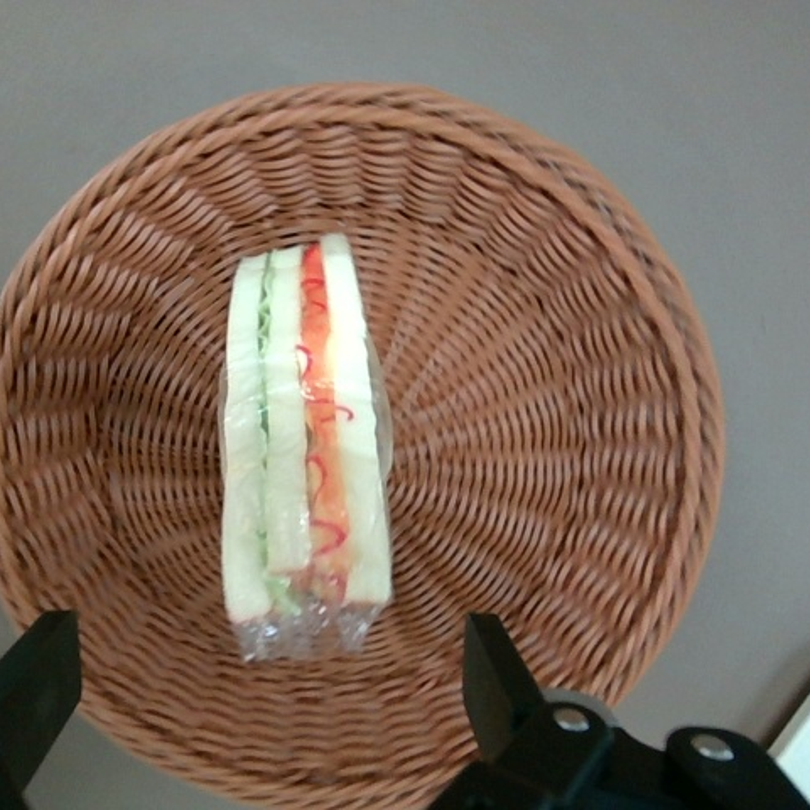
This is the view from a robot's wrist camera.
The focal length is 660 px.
Sweeping your eyes across from the right edge, would the reddish-brown wicker basket at (574,302) be seen after or before the midpoint? Before.
If this image were displayed normally, would the part of the reddish-brown wicker basket at (574,302) show up on the right or left half? Right.
